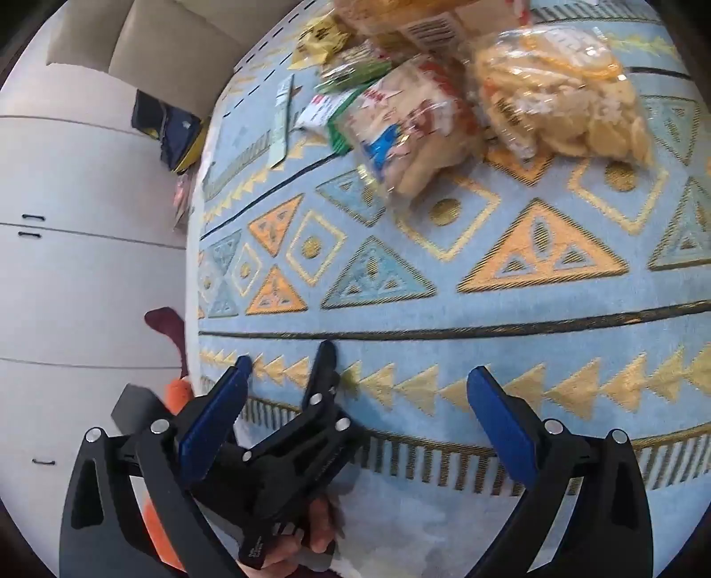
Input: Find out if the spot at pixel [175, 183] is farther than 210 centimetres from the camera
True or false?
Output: False.
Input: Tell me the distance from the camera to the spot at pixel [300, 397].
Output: Approx. 18.8 centimetres.
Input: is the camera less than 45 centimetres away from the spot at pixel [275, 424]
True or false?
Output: True.
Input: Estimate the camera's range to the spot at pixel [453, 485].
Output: Approx. 11.5 centimetres.
